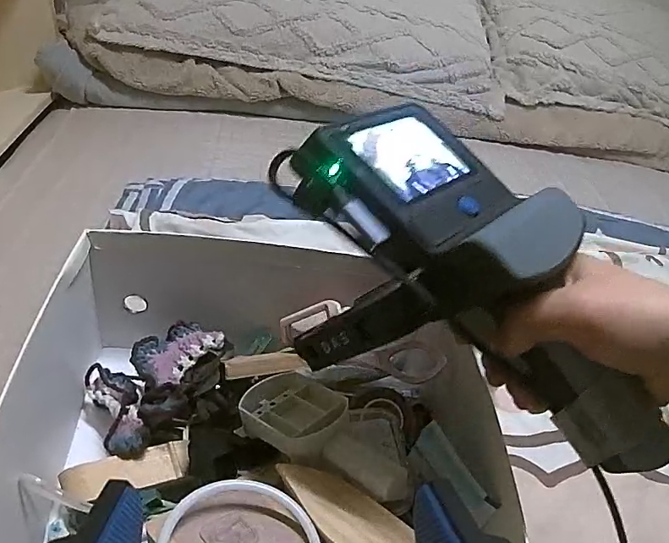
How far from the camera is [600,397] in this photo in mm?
198

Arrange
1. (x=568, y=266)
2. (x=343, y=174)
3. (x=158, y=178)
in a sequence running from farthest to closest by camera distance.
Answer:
(x=158, y=178) > (x=343, y=174) > (x=568, y=266)

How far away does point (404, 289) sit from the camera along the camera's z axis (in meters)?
0.210

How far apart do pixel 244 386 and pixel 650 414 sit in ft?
0.846

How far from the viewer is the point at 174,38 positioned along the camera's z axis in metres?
0.754

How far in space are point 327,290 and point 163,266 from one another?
120 millimetres

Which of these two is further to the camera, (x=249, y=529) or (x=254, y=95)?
(x=254, y=95)

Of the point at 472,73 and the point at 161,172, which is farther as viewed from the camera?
the point at 472,73

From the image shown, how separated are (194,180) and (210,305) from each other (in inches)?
11.03

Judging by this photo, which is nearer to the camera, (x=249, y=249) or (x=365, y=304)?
(x=365, y=304)

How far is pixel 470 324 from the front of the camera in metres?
0.201

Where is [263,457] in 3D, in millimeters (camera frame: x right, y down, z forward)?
(-39, 105, 277)

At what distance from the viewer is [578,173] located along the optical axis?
0.815 metres

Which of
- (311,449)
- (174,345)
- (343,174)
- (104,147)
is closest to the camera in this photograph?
(343,174)

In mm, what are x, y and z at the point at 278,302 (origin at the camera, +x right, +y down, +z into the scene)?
(-41, 23, 380)

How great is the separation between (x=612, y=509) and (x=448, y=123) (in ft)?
2.174

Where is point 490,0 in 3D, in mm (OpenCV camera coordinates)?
(321, -553, 913)

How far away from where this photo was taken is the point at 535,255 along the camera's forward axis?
7.22 inches

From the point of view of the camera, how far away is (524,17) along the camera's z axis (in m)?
0.877

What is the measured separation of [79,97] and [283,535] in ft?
2.629

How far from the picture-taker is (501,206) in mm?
227

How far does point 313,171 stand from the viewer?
228 millimetres

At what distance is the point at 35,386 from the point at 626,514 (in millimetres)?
429
